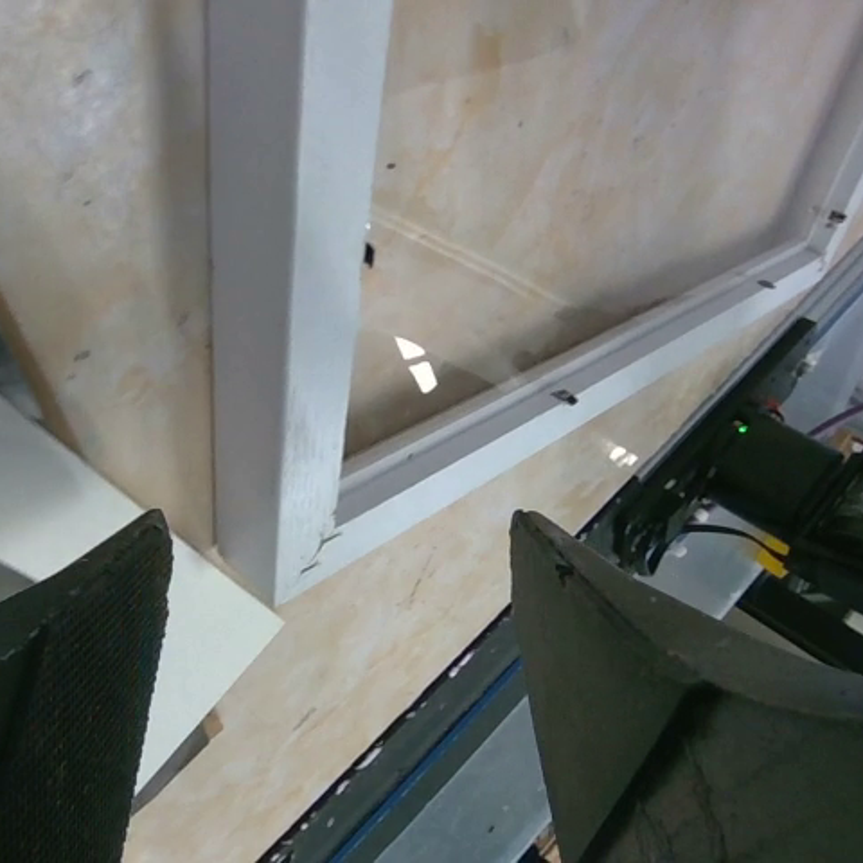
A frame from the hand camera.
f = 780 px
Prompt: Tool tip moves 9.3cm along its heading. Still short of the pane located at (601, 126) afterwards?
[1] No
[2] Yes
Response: [2]

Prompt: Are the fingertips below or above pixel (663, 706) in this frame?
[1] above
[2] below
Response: [1]

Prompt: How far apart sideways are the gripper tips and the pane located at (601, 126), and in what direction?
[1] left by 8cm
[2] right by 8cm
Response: [2]

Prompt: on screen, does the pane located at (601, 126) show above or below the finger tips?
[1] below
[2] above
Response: [2]

